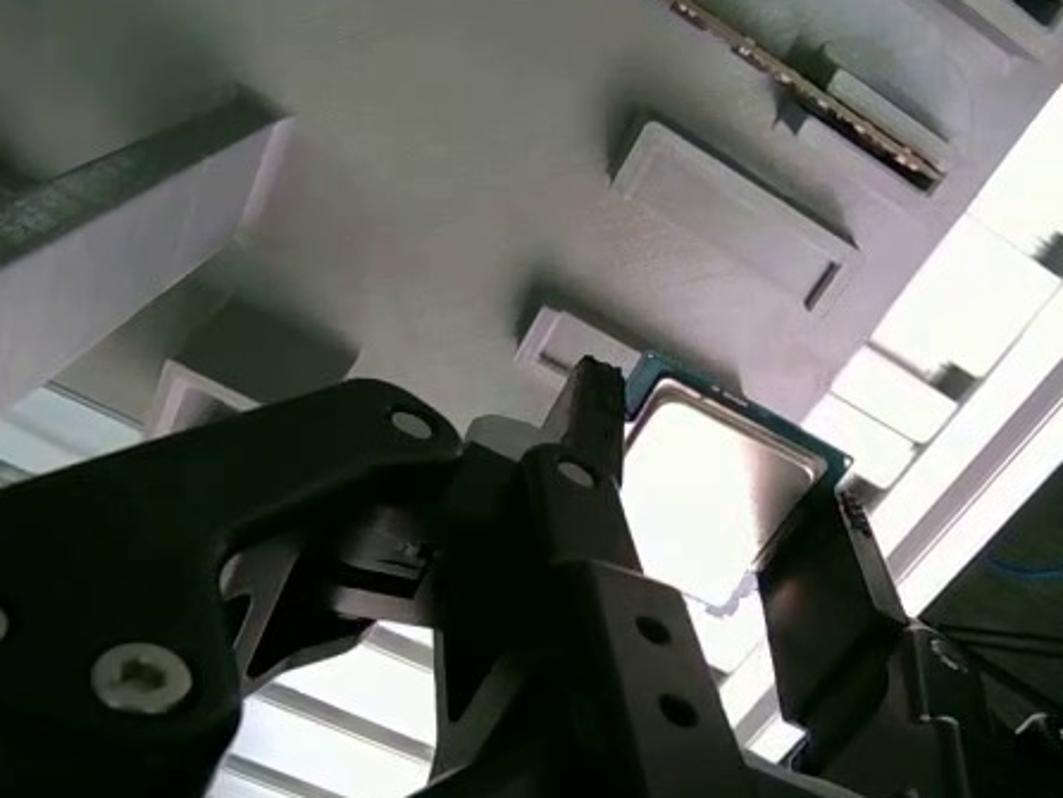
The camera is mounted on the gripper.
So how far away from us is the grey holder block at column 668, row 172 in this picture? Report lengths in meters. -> approximately 0.205 meters
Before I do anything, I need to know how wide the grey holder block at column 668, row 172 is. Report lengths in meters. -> approximately 0.016 meters
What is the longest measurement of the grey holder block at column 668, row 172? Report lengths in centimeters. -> approximately 5.8 centimeters
